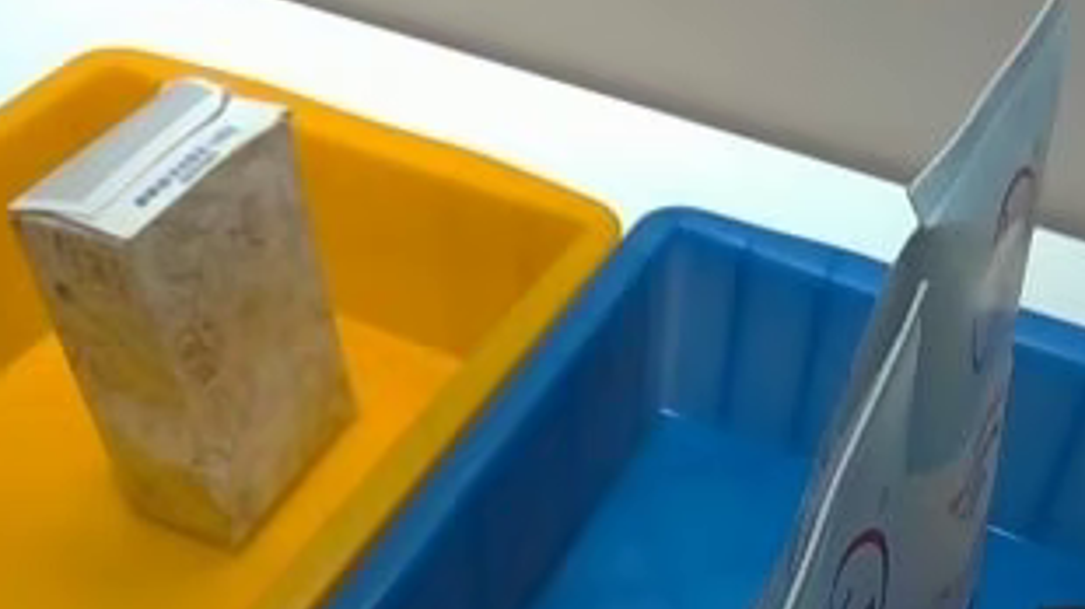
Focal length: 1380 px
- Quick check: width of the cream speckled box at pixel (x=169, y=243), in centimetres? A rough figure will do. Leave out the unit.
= 7
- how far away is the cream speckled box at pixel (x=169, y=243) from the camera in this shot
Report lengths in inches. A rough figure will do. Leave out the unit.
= 12
